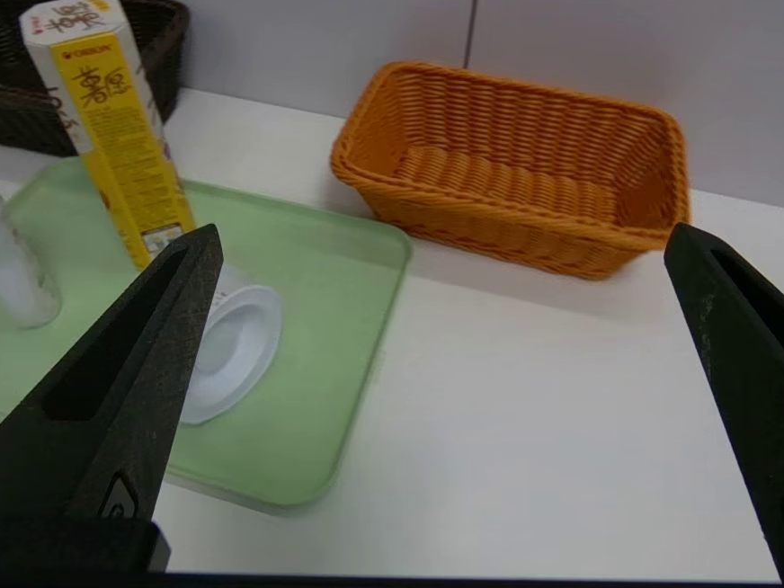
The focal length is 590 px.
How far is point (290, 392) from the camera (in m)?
0.431
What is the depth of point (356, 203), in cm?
56.9
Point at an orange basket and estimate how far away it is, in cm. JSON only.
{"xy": [494, 228], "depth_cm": 48.9}
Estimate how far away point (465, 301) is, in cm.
49.5
